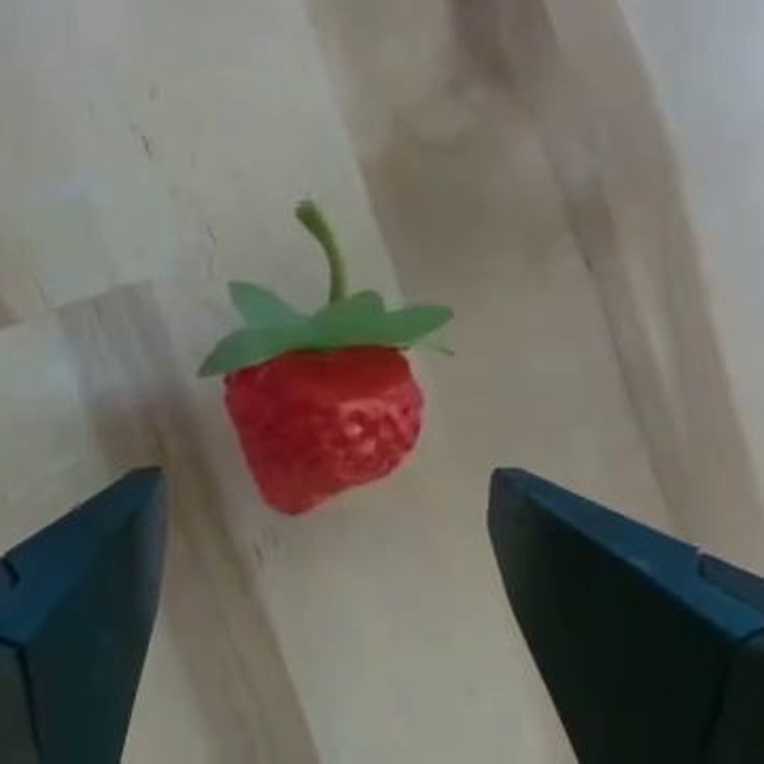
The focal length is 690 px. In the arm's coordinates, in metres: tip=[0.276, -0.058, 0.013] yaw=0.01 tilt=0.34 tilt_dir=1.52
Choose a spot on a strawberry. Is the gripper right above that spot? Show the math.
Strawberry: at (323, 400)
Going straight down, the gripper lands at: (349, 496)
Gap right in the image ≈ -0.005 m
Gap up in the image ≈ 0.016 m
Image right, in the arm's axes = (cos(yaw), sin(yaw)) = (cos(0.01), sin(0.01)) = (1.000, 0.010)
Image up, in the arm's axes = (-sin(yaw), cos(yaw)) = (-0.010, 1.000)
Move = gap right × image right + gap up × image up = -0.005 × (1.000, 0.010) + 0.016 × (-0.010, 1.000) = (-0.005, 0.016) m
New position = tip + move = (0.276, -0.058) + (-0.005, 0.016) = (0.271, -0.042) m
Distance to move = √((-0.005)² + 0.016²) = 0.017 m
Lined up (within 0.02 m)? 0.017 < 0.02, so yes
